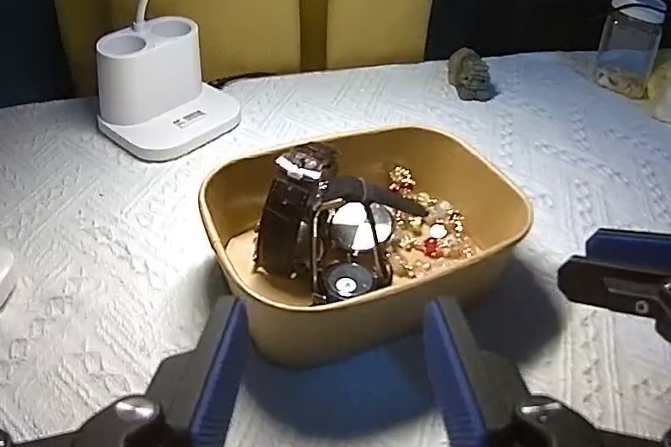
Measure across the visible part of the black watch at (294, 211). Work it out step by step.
Physical size ≈ 7.1 cm
Opposite edges: (278, 275), (311, 144)
Apparent size = √((311 - 278)² + (275 - 144)²) = 135 px
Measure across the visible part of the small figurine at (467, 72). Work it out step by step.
Physical size ≈ 5.2 cm
Opposite edges: (460, 49), (477, 100)
Apparent size = √((477 - 460)² + (100 - 49)²) = 54 px
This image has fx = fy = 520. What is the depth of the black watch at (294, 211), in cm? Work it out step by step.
Distance from the camera = focal length × physical size / apparent size = 520 × 7.1 / 135 = 27.3 cm
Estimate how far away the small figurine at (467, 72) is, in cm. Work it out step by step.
Distance from the camera = focal length × physical size / apparent size = 520 × 5.2 / 54 = 50.1 cm
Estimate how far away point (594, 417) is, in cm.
21.7
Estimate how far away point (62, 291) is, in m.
0.257
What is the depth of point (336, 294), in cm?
26.6
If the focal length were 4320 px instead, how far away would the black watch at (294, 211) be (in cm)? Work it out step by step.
Distance from the camera = focal length × physical size / apparent size = 4320 × 7.1 / 135 = 227.2 cm
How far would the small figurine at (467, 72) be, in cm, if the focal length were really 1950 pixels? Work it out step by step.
Distance from the camera = focal length × physical size / apparent size = 1950 × 5.2 / 54 = 187.8 cm
